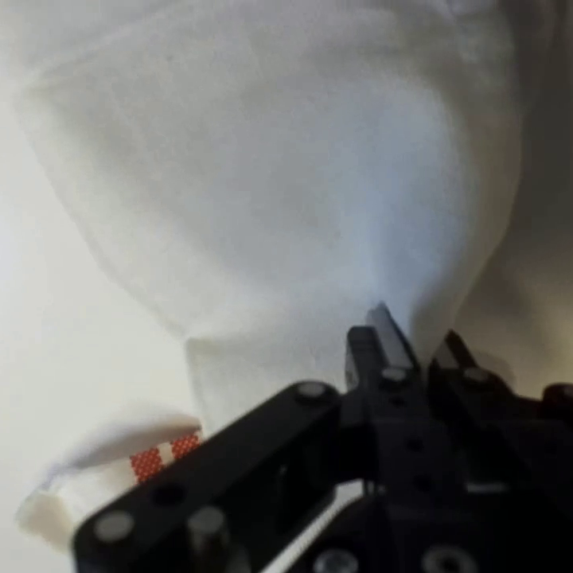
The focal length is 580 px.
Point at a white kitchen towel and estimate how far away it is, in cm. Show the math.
Position in the image: (277, 138)
Endpoints: (92, 246), (525, 99)
Apparent size = √((525 - 92)² + (246 - 99)²) = 457 px
True size ≈ 14.1 cm
Depth = focal length · true size / apparent size = 580 · 14.1 / 457 = 17.9 cm
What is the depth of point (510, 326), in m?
0.19
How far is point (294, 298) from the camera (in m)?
0.20
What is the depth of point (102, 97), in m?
0.17
